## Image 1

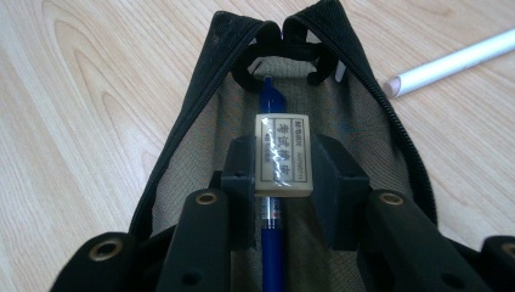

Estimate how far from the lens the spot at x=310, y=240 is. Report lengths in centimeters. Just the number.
14.7
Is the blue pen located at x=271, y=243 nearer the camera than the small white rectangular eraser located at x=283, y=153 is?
nope
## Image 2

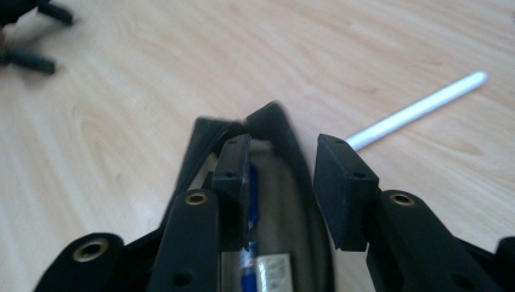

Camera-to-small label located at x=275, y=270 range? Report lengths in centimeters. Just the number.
17.9
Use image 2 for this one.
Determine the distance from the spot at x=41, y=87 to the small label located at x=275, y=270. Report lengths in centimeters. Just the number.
35.1
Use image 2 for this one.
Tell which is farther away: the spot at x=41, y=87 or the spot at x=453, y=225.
spot at x=41, y=87
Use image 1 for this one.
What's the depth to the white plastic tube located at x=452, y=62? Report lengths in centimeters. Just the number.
16.0
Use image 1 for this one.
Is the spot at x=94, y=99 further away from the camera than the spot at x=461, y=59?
yep
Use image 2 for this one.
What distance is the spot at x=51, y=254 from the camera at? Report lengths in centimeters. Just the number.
22.0
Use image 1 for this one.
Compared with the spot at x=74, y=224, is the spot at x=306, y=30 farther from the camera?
nope
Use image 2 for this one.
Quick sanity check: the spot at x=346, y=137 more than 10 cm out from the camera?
yep
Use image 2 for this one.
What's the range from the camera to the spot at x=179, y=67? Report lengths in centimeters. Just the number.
30.0
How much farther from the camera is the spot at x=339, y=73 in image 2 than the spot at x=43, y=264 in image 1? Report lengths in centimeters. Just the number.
9.9
